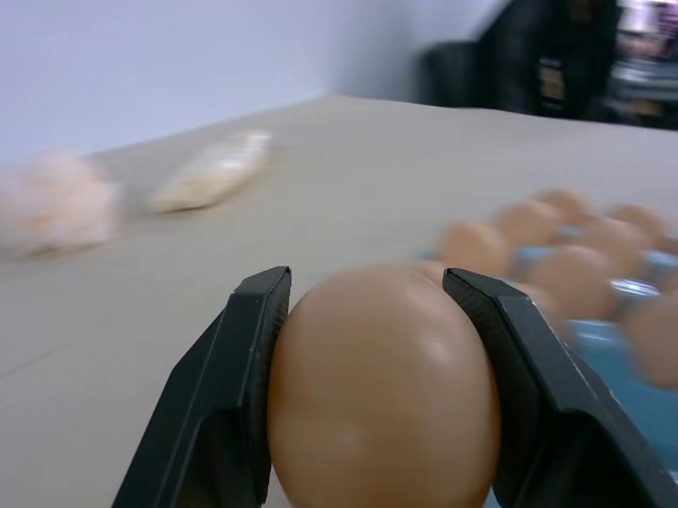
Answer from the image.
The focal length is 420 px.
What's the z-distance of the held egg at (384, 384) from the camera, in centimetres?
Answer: about 6.4 centimetres
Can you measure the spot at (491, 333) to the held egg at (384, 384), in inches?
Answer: about 0.9 inches
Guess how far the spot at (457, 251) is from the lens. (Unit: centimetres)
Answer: about 23.2 centimetres
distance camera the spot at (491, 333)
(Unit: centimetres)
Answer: about 7.3 centimetres
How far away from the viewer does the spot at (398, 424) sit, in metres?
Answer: about 0.062 metres
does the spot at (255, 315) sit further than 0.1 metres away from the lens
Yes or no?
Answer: no
